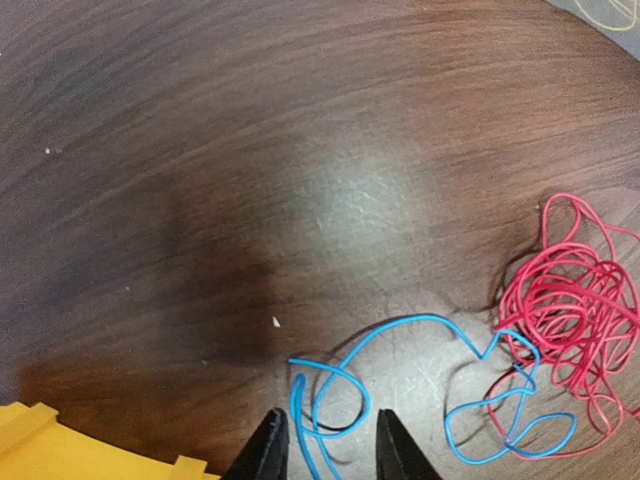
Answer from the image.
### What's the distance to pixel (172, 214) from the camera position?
Around 0.137 meters.

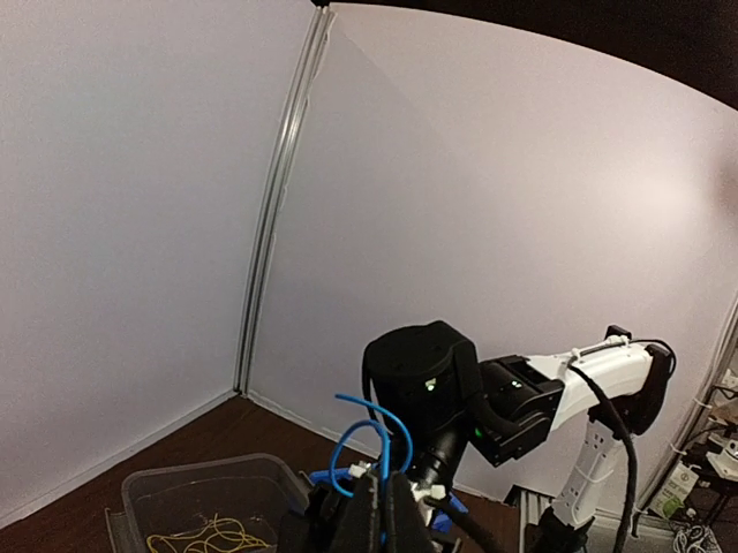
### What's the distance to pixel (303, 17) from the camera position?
Around 0.699 meters.

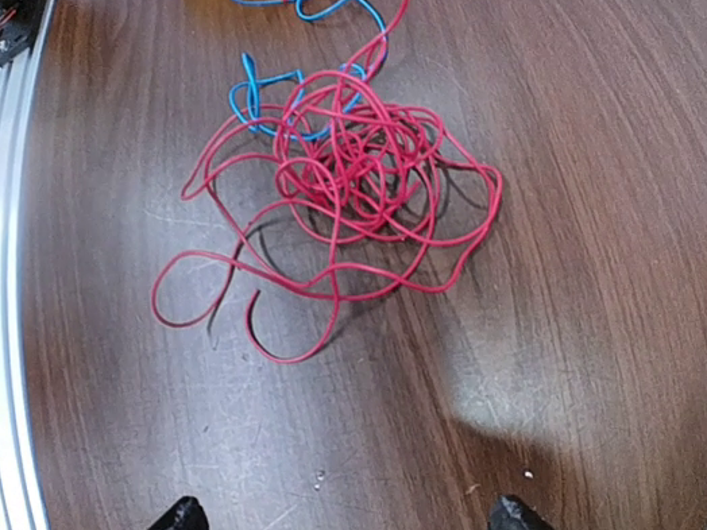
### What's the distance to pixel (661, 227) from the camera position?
Around 0.180 meters.

